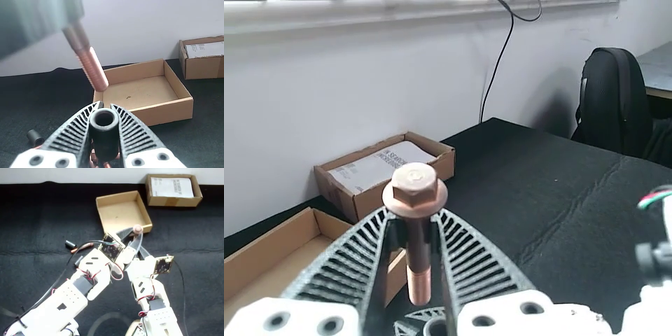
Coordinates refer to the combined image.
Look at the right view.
Which one is deeper in the image, point (323, 269) or the bolt at (417, 241)?
Answer: the bolt at (417, 241)
Roughly how far is point (323, 269) from the bolt at (417, 241) in the actual scene? Measure in inches.
Answer: 1.5 in
How far are point (513, 299) and point (417, 271) from each other? Measure in inches.
Answer: 2.7 in
